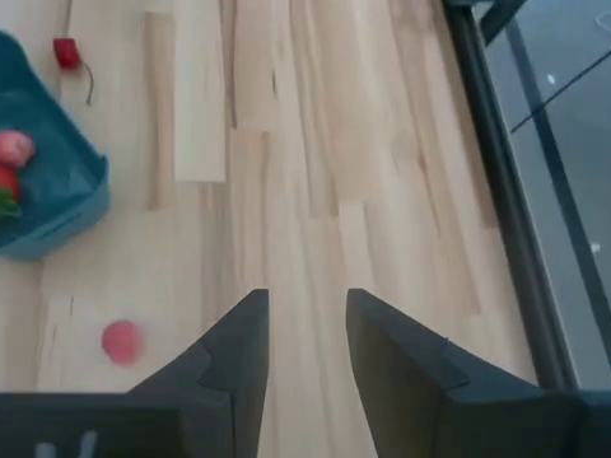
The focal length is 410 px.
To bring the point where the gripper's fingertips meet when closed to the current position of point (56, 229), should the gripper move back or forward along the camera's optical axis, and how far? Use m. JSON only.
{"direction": "forward", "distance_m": 0.142}

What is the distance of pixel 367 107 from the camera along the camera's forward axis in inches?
15.96

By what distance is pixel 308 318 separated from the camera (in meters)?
0.325

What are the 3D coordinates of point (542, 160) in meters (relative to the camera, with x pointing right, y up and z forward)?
(0.898, 0.258, 1.629)

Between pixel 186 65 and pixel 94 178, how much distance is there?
0.139 meters

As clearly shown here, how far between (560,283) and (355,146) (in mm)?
1382

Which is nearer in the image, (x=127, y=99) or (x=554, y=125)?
(x=127, y=99)

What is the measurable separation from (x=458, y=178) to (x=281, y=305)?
0.698ft

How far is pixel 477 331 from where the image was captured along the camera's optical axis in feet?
1.182

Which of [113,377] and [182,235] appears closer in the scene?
[113,377]

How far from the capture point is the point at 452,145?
0.416 meters

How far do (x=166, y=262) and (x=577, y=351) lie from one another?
1.517 metres

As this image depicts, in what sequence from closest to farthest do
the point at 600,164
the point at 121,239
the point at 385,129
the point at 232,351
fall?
1. the point at 232,351
2. the point at 121,239
3. the point at 385,129
4. the point at 600,164

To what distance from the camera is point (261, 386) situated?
0.271ft

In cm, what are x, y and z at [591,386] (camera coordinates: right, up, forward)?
(90.8, -50.2, 137.1)

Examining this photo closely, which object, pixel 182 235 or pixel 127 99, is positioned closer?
pixel 182 235

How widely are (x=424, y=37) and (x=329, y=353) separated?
350 mm

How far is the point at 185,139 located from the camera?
34.6 centimetres

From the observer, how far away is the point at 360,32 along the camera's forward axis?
436 millimetres

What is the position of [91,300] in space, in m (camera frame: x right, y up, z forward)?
(-0.156, -0.052, 0.286)

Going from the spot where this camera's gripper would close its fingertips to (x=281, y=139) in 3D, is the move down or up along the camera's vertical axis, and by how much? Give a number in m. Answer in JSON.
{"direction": "up", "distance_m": 0.100}

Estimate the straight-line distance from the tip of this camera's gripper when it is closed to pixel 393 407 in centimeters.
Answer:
3.8

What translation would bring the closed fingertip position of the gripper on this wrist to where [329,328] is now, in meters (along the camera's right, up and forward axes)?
(0.016, -0.059, 0.217)

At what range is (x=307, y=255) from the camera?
1.119 feet

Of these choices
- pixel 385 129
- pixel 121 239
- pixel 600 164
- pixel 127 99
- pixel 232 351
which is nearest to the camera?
pixel 232 351

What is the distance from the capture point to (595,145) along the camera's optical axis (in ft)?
5.655

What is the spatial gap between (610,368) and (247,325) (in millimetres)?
1720
